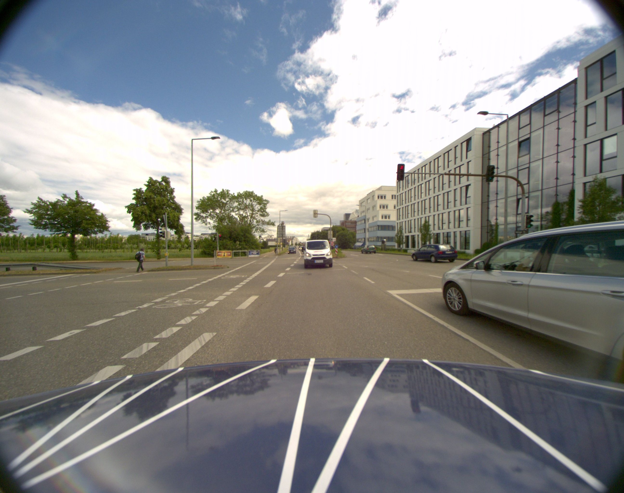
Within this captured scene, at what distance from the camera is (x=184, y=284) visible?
35.4 ft

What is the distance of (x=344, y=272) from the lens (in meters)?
12.8

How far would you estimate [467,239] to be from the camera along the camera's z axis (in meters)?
33.9

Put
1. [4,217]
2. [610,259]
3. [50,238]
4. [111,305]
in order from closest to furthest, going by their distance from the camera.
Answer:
[610,259]
[111,305]
[4,217]
[50,238]

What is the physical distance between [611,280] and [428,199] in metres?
45.8

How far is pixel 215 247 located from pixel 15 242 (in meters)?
70.1

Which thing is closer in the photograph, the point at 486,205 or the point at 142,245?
the point at 486,205

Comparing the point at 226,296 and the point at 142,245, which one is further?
the point at 142,245

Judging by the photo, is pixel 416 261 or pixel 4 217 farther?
pixel 4 217

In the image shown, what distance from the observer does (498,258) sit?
3.61 meters

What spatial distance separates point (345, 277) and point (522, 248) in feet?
26.4

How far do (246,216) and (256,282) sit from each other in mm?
39547

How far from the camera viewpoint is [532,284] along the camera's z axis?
303 cm

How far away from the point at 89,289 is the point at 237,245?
25.7 m

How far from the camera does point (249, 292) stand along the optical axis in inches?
322

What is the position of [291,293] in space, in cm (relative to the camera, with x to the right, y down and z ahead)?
(-79, 159, 792)

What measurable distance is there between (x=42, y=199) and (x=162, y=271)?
2460 cm

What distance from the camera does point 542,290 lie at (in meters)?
2.86

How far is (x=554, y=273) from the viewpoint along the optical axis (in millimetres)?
2878

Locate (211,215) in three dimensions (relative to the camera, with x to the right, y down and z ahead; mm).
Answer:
(-22015, -7225, 47304)

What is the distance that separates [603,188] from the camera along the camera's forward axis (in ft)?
50.0

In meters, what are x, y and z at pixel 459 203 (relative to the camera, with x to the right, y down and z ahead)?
(23.59, -7.28, 35.42)

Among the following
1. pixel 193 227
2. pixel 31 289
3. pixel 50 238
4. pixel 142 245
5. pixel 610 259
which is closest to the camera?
pixel 610 259
